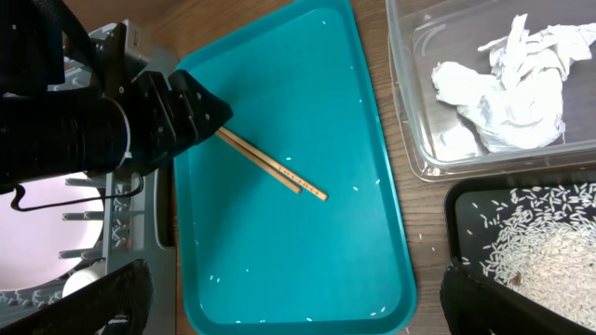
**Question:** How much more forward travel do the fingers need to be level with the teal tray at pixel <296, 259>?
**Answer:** 21.2 cm.

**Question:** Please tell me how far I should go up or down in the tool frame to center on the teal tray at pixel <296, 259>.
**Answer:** Down by 18.1 cm.

